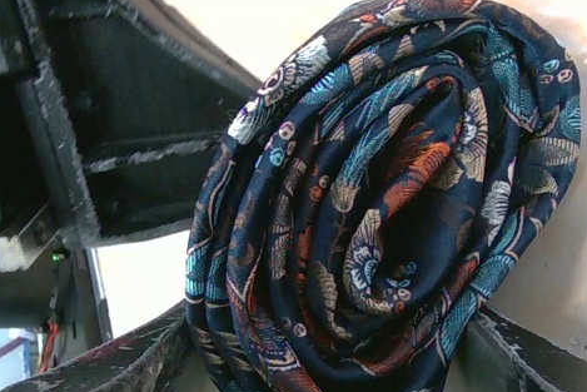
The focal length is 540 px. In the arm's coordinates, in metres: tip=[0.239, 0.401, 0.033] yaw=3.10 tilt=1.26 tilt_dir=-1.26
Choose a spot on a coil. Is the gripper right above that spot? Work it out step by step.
Coil: pixel (382, 208)
Going straight down, the gripper lands at: (392, 290)
Offset right in the image ≈ 0.039 m
Offset up in the image ≈ 0.011 m
Image right, in the arm's axes = (cos(yaw), sin(yaw)) = (cos(3.10), sin(3.10)) = (-0.999, 0.042)
Image up, in the arm's axes = (-sin(yaw), cos(yaw)) = (-0.042, -0.999)
Move = offset right × image right + offset up × image up = 0.039 × (-0.999, 0.042) + 0.011 × (-0.042, -0.999) = (-0.039, -0.009) m
Target = tip + move = (0.239, 0.401) + (-0.039, -0.009) = (0.200, 0.392) m
Length of the move = √((-0.039)² + (-0.009)²) = 0.040 m
Lined up (within 0.02 m)? 0.040 ≥ 0.02, so no
